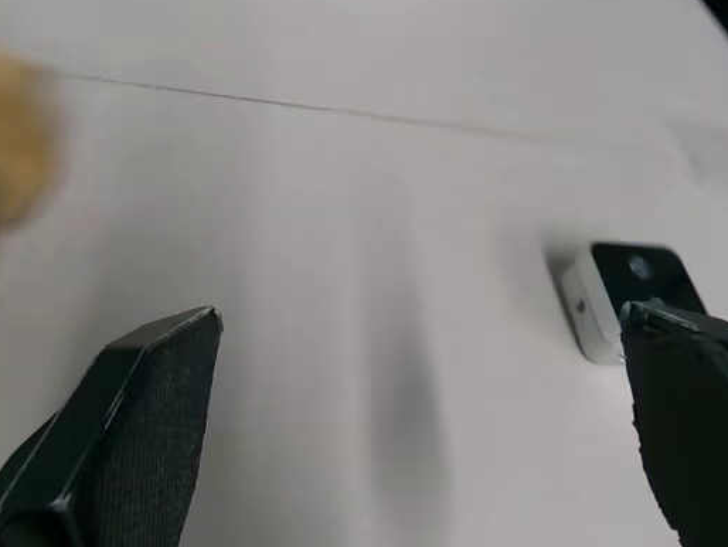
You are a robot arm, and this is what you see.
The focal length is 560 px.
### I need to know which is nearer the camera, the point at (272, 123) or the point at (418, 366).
the point at (418, 366)

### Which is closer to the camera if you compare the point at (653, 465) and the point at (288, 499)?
the point at (653, 465)

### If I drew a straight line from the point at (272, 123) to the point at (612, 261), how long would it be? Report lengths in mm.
161 millimeters

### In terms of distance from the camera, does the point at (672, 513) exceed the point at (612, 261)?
no

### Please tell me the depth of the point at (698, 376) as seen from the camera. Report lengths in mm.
74 millimeters

